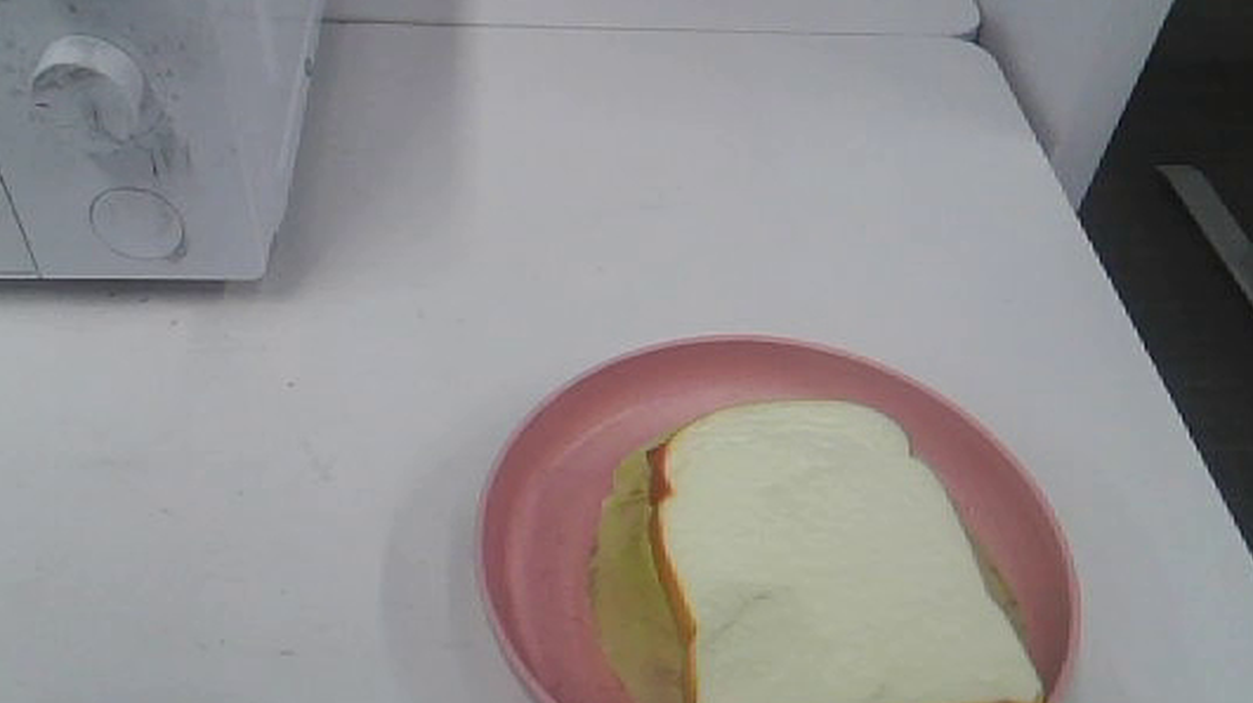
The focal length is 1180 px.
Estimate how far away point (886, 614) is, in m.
0.369
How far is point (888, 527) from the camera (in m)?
0.392
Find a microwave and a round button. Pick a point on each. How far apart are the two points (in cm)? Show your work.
Microwave: at (48, 126), depth ≈ 44.6 cm
Round button: at (138, 225), depth ≈ 48.2 cm
Difference in the image plane ≈ 3.4 cm
Depth difference = 48.2 - 44.6 = 3.6 cm
Total distance = √(difference in the image plane² + depth difference²) = √(3.4² + 3.6²) = 5.0 cm
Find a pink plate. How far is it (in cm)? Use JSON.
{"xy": [550, 480], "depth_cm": 45.1}
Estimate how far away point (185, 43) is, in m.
0.423
